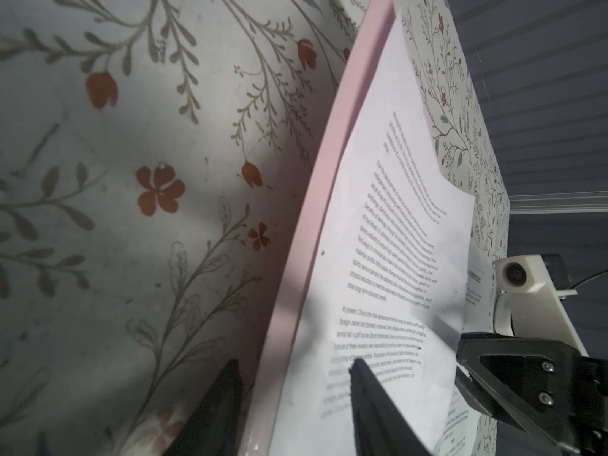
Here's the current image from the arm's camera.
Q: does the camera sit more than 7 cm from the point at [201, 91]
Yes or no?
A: yes
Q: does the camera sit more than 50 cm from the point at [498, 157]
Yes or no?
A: yes
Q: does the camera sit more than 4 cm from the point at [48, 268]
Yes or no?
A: yes
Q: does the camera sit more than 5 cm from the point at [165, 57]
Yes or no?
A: yes
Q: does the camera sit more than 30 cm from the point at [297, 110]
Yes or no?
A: no
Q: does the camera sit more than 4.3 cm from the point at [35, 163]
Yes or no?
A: yes
